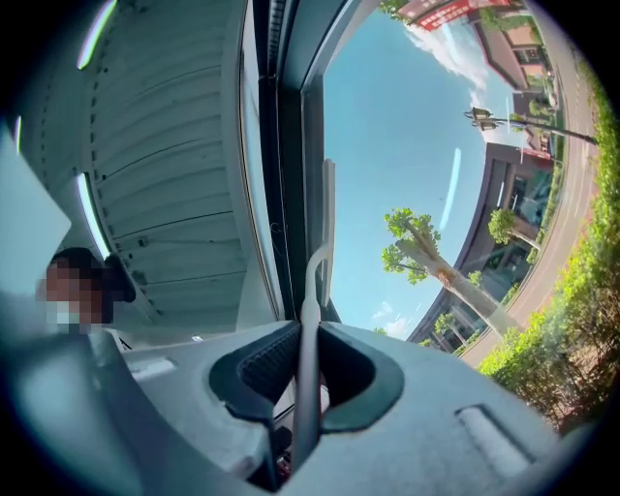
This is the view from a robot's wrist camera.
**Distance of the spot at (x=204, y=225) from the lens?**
I'd estimate 4.0 feet.

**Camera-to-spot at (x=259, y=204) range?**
The depth is 1.1 feet.

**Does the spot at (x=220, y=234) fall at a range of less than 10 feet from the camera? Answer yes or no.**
yes

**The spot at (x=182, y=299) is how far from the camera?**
4.9 feet from the camera.

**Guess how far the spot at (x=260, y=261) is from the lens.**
Maybe 1.3 feet.

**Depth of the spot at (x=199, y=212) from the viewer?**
I'd say 3.8 feet.

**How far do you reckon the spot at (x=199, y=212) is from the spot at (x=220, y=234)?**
~1.0 feet

